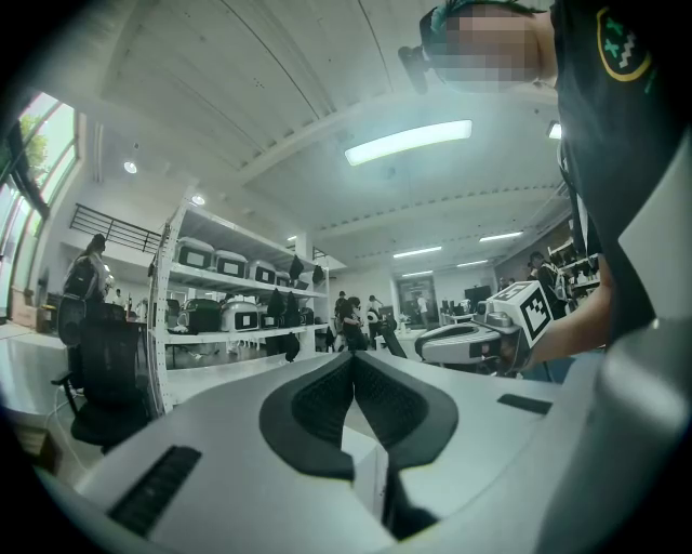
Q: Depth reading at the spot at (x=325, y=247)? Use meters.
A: Along the camera's viewing axis, the spot at (x=325, y=247) is 4.07 m out.
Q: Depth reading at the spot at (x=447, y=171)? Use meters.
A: Along the camera's viewing axis, the spot at (x=447, y=171) is 1.86 m out.
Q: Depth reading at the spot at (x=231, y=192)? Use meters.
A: Along the camera's viewing axis, the spot at (x=231, y=192) is 1.70 m out.
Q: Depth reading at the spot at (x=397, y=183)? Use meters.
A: Along the camera's viewing axis, the spot at (x=397, y=183) is 2.15 m out.
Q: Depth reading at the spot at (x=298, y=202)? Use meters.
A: Along the camera's viewing axis, the spot at (x=298, y=202) is 2.44 m out.
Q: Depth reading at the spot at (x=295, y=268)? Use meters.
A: Along the camera's viewing axis, the spot at (x=295, y=268) is 1.76 m out.
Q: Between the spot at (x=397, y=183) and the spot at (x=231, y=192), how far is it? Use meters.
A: The Euclidean distance from the spot at (x=231, y=192) to the spot at (x=397, y=183) measures 2.27 m.
